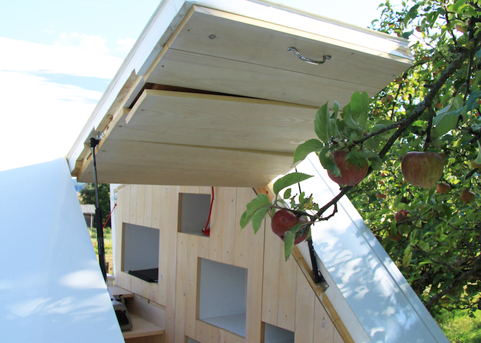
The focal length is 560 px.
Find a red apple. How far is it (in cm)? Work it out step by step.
Pixel: (422, 168)
Edges: (400, 165), (442, 171)
Span in the image = sqrt((442 - 400)^2 + (171 - 165)^2) = 42 px
Actual span ≈ 7.5 cm
Depth = focal length * actual span / span in the image = 560 * 7.5 / 42 = 100.0 cm
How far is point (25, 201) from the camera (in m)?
1.42
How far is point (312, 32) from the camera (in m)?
1.14
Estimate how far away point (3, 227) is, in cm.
131.5
